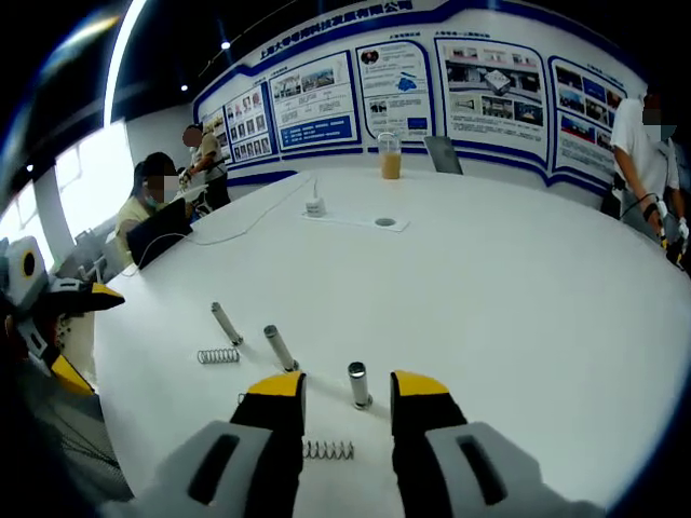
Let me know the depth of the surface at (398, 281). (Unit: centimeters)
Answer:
Approximately 29.6 cm.
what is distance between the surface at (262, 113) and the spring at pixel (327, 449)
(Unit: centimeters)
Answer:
Approximately 333.6 cm.
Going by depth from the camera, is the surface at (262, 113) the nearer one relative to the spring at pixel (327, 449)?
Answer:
No.
